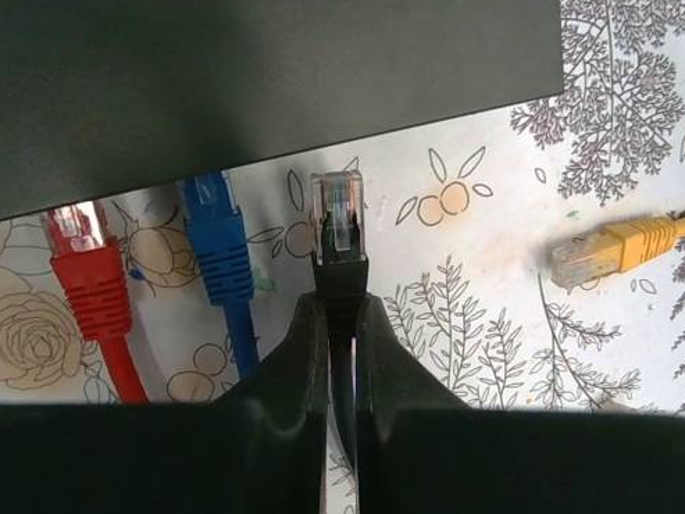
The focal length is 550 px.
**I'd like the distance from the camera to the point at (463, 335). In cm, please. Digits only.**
17.2

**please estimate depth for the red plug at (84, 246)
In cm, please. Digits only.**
11.9

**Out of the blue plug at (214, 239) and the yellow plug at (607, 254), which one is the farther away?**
yellow plug

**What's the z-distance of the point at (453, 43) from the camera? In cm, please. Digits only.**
11.7

